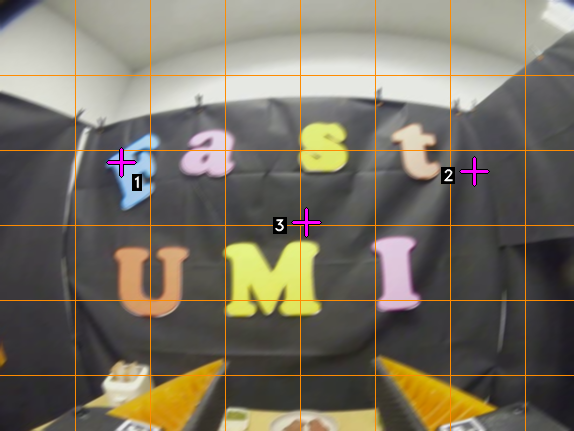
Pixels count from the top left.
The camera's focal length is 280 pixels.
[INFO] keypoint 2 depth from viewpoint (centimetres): 104
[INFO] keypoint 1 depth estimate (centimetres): 111
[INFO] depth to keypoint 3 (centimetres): 104
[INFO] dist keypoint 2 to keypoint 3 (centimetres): 83
